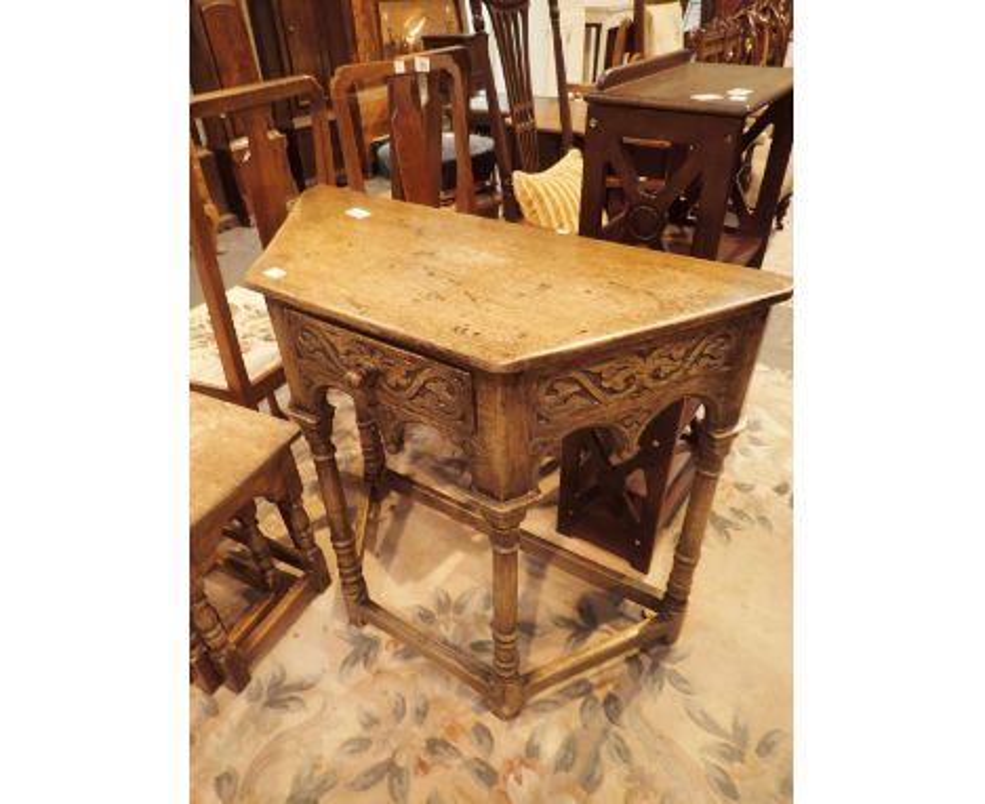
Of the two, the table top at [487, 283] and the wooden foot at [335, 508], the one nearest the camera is the table top.
